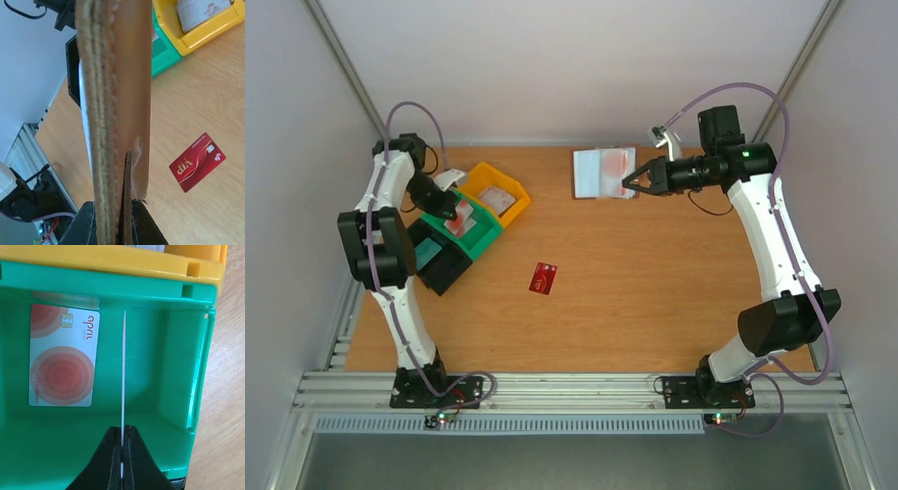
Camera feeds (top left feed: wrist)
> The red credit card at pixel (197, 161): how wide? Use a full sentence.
Width-wise, the red credit card at pixel (197, 161) comes in at 5.1cm.
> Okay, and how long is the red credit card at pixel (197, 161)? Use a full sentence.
A ruler laid along the red credit card at pixel (197, 161) would read about 8.4cm.
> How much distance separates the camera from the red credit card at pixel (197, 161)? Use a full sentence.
The picture puts the red credit card at pixel (197, 161) at a depth of 44.9cm.
